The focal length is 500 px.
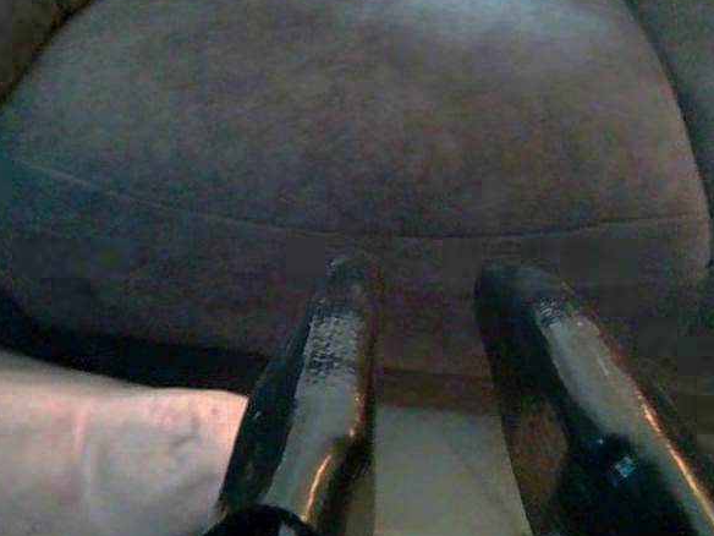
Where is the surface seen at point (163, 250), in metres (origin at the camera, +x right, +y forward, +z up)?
(-0.125, 0.318, 0.012)

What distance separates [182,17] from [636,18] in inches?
15.53

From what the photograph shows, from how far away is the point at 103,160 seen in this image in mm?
299

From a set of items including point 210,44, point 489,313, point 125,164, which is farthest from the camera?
point 210,44

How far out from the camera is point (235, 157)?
0.987 ft

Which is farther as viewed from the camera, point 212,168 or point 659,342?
point 659,342

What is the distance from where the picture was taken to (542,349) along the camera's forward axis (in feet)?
0.21

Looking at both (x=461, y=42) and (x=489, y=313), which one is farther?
(x=461, y=42)

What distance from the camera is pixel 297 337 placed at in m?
0.07

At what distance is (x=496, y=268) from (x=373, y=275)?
0.02 meters

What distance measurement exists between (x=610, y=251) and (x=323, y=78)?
220 mm

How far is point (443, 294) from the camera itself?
0.34 metres

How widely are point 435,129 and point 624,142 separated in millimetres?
130

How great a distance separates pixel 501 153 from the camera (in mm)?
309

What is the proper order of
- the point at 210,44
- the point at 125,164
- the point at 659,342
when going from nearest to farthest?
1. the point at 125,164
2. the point at 210,44
3. the point at 659,342

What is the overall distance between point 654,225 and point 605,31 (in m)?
0.17

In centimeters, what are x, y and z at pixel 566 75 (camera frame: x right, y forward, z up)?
(14.7, 33.6, 13.5)

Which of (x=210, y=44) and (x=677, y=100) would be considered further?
(x=677, y=100)

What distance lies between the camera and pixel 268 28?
1.101ft

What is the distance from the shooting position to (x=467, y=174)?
0.31 metres

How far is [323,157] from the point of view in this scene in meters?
0.30

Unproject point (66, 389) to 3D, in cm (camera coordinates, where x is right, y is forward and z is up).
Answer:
(-19.2, 32.9, -8.0)

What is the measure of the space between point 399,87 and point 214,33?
0.13 meters
